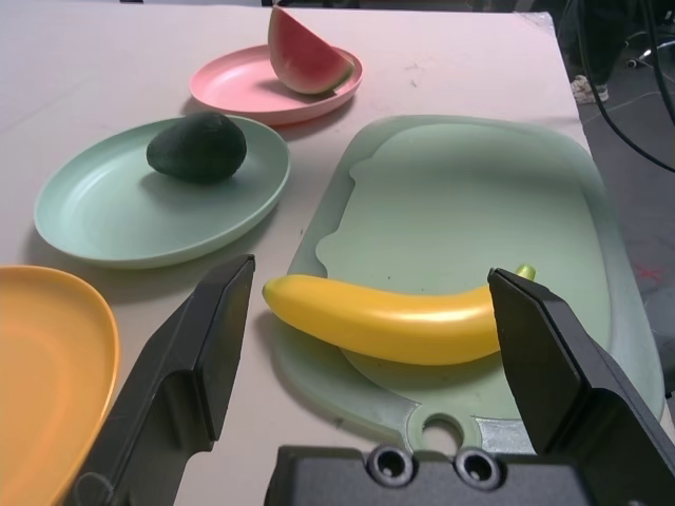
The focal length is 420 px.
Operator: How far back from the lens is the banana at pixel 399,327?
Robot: 7.8 inches
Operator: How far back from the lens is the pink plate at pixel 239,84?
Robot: 18.9 inches
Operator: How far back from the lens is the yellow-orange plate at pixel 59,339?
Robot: 9.8 inches
